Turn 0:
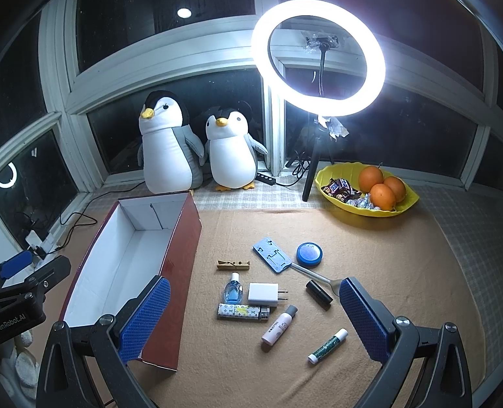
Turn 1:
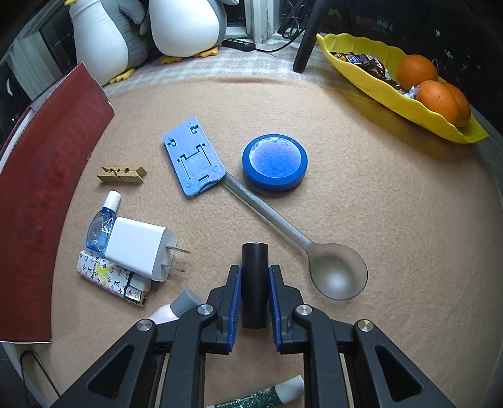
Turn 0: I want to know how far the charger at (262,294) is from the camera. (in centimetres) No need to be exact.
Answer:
29
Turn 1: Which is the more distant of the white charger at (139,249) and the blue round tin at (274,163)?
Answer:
blue round tin
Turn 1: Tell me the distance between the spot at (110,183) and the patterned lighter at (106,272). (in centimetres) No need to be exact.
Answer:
9
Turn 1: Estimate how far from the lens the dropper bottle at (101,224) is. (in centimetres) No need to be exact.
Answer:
13
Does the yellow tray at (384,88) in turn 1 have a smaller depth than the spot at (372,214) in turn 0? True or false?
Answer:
True.
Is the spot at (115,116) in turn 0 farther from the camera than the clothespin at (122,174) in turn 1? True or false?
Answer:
True.
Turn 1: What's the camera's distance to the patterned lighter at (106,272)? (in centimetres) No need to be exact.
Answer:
12
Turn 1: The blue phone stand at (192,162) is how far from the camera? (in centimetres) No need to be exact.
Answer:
16
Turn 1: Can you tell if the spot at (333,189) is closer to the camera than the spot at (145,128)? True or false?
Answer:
True.
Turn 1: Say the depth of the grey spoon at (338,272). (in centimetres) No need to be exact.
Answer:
12
